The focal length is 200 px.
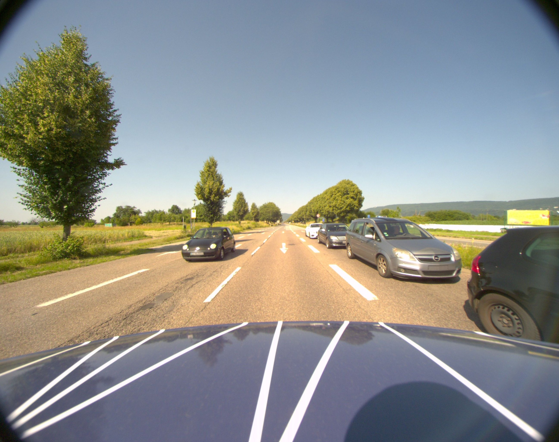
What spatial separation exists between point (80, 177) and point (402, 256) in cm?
1354

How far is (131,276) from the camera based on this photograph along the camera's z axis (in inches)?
263

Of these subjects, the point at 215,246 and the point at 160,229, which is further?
the point at 160,229

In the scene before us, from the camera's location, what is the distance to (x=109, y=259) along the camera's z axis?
10.3m

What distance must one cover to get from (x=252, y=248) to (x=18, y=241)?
46.7ft

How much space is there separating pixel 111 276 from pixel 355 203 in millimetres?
67195

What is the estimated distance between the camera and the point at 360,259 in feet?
22.4

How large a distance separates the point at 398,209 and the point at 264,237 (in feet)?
215

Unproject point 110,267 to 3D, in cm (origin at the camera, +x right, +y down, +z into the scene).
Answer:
(-713, 188, 825)

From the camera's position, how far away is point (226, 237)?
1077 centimetres

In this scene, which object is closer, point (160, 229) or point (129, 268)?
point (129, 268)

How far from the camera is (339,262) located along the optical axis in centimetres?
790

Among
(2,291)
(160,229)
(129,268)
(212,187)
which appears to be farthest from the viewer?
(160,229)

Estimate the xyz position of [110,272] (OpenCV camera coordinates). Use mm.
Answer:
(-6425, 1850, 7409)

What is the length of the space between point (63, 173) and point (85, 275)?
5.19 metres

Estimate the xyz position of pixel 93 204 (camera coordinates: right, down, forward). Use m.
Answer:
(-10.04, -1.00, 10.51)

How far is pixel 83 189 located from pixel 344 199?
64.9 metres

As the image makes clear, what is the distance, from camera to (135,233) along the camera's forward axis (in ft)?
71.5

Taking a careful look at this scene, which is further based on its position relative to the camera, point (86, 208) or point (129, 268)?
point (86, 208)

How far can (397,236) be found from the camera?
21.6 feet

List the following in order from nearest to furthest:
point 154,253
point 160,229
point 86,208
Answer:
point 86,208
point 154,253
point 160,229

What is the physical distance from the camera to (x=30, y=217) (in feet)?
29.6

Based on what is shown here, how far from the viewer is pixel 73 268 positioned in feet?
27.6
